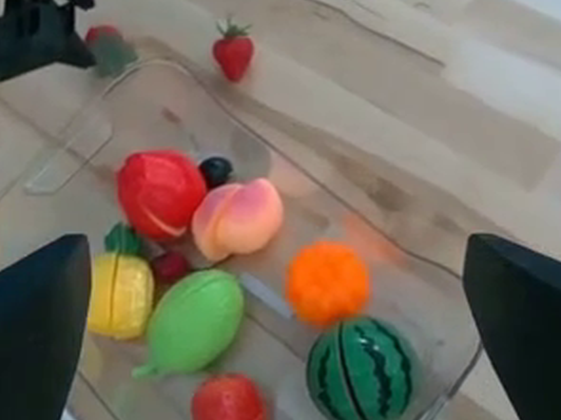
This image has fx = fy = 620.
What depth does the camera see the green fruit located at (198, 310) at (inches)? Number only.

14.9

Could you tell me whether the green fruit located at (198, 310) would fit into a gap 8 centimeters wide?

Yes.

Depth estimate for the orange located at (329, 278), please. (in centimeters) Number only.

36.9

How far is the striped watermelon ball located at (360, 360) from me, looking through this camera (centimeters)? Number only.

32.7

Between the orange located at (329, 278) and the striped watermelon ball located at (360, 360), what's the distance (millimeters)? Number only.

56

